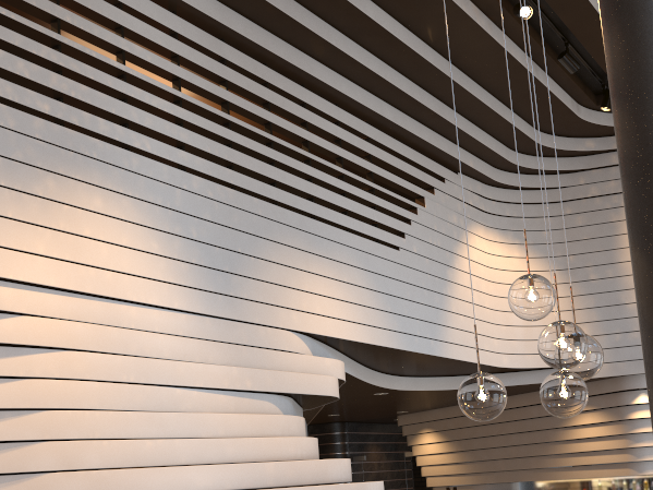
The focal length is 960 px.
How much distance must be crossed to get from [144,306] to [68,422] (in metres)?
1.06

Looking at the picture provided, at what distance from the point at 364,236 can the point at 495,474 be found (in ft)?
22.0

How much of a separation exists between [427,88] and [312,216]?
7.81 ft

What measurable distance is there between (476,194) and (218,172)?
5.39m

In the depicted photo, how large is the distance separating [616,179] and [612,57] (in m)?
8.07

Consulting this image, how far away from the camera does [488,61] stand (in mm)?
10043

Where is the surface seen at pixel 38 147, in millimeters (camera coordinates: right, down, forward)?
(-1731, -579, 5843)

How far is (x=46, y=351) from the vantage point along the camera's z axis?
5621 millimetres

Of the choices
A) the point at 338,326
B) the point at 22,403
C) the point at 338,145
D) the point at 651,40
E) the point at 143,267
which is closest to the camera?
the point at 651,40

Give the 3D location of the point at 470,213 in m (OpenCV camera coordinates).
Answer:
(1.76, -0.38, 11.82)

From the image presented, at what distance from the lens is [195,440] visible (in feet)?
20.5

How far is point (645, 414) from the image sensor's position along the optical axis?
12173mm

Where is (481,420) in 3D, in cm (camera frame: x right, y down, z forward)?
(53, 60, 324)

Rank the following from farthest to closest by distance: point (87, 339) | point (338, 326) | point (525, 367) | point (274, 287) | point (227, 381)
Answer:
1. point (525, 367)
2. point (338, 326)
3. point (274, 287)
4. point (227, 381)
5. point (87, 339)

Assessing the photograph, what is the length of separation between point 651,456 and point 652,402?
8.54m

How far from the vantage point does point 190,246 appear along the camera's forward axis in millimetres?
6923

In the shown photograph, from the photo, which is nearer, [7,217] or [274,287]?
[7,217]

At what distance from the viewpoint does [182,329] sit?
670 centimetres

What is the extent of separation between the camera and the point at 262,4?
7.83 metres

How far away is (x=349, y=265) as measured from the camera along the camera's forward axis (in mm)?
8909

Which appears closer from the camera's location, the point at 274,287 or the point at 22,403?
the point at 22,403

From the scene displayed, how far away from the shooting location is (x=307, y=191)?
8517mm

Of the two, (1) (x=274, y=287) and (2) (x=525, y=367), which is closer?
(1) (x=274, y=287)
